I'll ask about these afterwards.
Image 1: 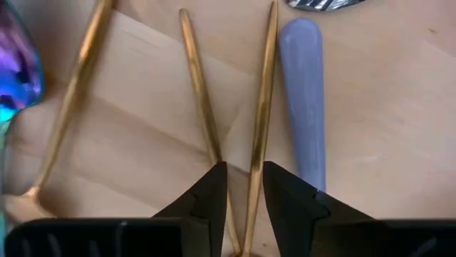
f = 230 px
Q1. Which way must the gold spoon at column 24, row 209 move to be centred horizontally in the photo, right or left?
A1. right

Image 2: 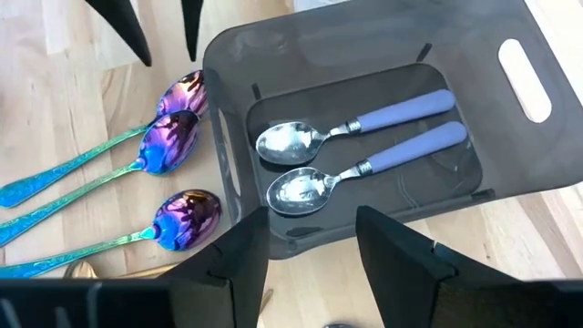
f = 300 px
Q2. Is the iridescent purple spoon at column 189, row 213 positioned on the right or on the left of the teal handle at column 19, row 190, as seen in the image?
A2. right

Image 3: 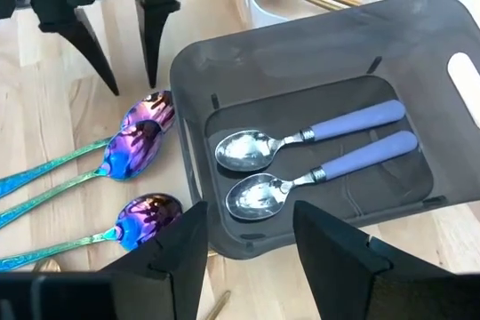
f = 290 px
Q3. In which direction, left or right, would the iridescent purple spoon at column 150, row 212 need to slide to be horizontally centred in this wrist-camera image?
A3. right

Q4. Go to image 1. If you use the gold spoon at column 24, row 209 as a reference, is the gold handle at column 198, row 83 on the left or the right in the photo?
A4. right

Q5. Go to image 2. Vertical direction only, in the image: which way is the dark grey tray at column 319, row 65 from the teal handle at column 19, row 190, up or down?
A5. up

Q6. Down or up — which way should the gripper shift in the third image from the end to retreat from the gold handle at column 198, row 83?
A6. down

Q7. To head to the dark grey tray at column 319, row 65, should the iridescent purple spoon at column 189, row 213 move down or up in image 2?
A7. up

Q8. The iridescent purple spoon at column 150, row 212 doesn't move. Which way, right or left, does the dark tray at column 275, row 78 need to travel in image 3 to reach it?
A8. left

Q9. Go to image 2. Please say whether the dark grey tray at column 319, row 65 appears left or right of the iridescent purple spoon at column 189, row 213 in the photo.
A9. right

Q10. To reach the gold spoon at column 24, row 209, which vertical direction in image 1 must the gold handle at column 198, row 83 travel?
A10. down

